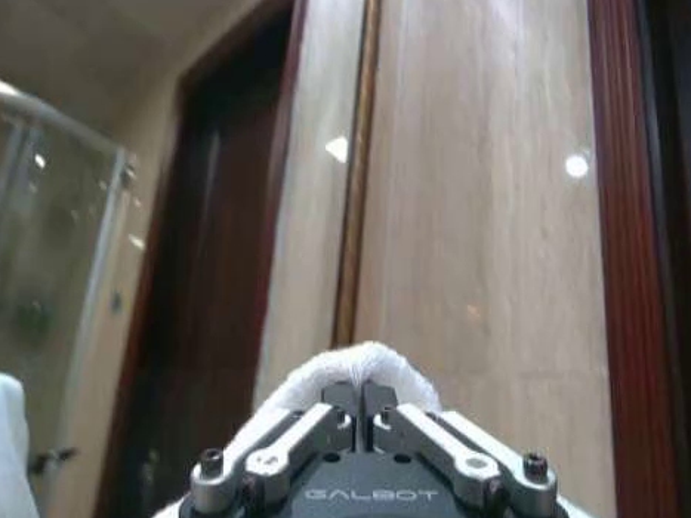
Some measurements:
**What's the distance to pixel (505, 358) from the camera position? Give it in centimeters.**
66.7cm

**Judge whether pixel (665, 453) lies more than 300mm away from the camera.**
Yes

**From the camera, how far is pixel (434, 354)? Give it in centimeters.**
73.9cm

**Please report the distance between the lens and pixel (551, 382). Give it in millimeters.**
620mm

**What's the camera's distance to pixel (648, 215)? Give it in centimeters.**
57.6cm

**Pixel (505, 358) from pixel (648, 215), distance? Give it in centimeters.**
21.9cm

